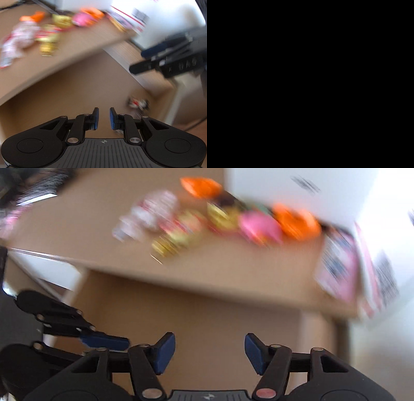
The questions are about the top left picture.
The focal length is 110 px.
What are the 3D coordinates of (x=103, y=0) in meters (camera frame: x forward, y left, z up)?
(0.269, -0.002, 0.280)

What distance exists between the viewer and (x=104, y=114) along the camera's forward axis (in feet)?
0.948

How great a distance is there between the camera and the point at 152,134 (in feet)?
0.203

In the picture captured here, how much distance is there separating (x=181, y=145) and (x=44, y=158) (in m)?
0.083

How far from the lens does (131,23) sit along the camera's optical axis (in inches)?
12.07

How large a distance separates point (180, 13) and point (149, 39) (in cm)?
14.6

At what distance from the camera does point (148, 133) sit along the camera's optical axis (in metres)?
0.068

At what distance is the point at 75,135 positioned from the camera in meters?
0.065

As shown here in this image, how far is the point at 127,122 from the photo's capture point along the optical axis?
8.6 centimetres

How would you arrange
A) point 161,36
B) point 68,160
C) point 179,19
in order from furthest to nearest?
1. point 161,36
2. point 179,19
3. point 68,160

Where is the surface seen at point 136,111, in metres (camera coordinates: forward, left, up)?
(0.310, -0.103, -0.085)

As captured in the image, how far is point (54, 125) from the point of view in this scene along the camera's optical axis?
7.9cm

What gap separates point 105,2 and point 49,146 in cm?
39.6

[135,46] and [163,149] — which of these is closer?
[163,149]

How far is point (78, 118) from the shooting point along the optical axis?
0.298ft

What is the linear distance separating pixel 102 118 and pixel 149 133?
0.225m

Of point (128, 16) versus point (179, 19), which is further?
point (128, 16)

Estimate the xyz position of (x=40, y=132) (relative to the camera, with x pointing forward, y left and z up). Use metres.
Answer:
(0.060, 0.045, -0.035)

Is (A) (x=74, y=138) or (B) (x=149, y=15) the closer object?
(A) (x=74, y=138)

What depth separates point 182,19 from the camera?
0.188 metres

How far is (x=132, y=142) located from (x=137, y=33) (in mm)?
347

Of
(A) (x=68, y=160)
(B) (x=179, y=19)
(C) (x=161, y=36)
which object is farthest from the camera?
(C) (x=161, y=36)

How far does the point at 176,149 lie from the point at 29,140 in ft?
0.312
